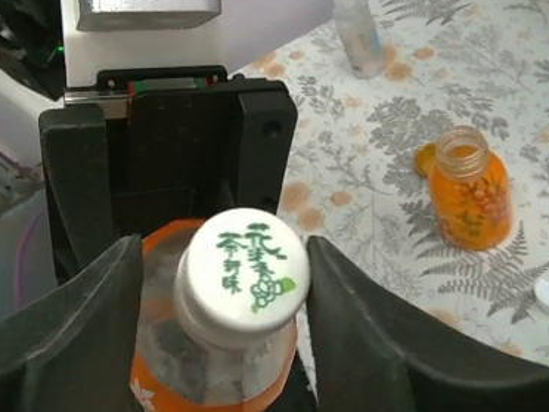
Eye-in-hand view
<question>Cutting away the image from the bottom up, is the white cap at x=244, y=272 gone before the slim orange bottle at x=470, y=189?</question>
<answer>yes</answer>
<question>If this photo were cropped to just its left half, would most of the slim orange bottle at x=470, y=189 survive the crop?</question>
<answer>no</answer>
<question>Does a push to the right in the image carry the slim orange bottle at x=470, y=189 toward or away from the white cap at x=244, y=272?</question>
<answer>away from</answer>
